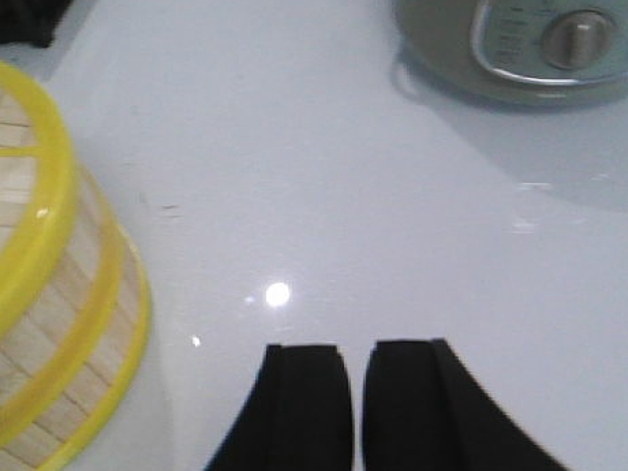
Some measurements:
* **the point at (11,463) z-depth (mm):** 353
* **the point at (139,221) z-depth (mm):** 483
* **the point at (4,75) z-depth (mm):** 369
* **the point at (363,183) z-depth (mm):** 477
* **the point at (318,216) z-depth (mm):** 466
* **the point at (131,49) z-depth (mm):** 595
